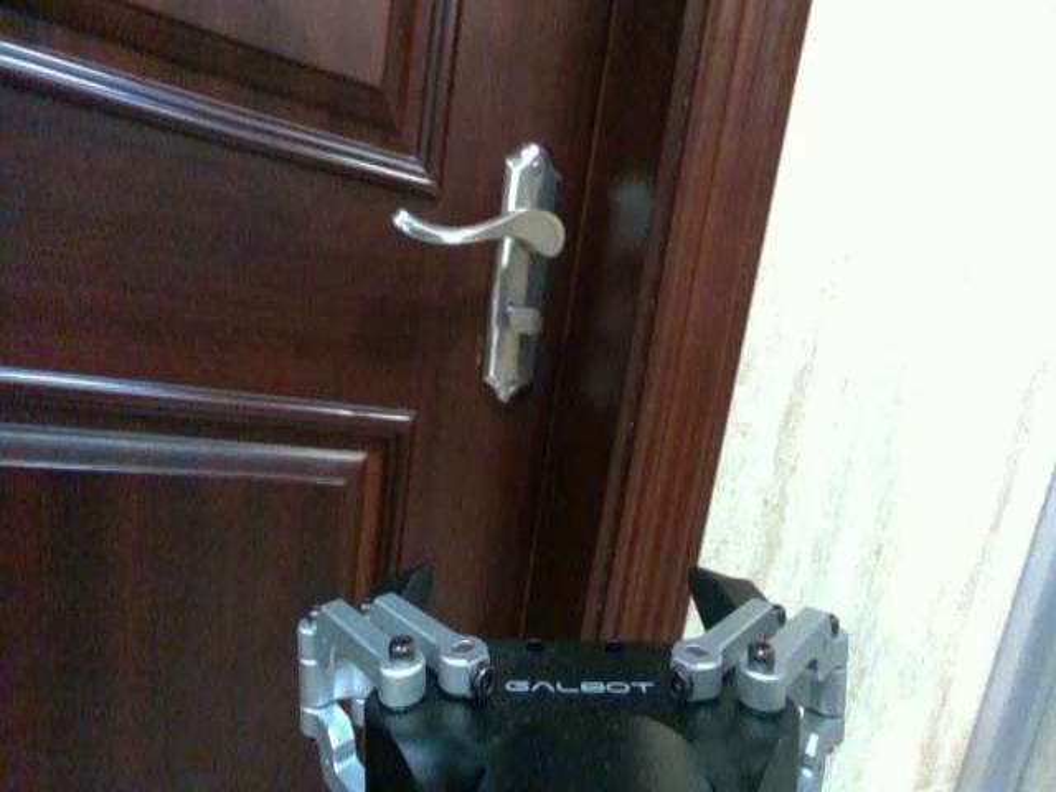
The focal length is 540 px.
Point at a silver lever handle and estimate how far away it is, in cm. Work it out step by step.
Pixel: (533, 226)
Endpoints: (403, 233), (563, 233)
Apparent size = 563 - 403 = 160 px
Physical size ≈ 11.3 cm
Distance from the camera = focal length * physical size / apparent size = 540 * 11.3 / 160 = 38.1 cm
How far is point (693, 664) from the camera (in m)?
0.124
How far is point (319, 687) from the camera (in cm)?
15.4
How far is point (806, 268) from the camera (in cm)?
40.2
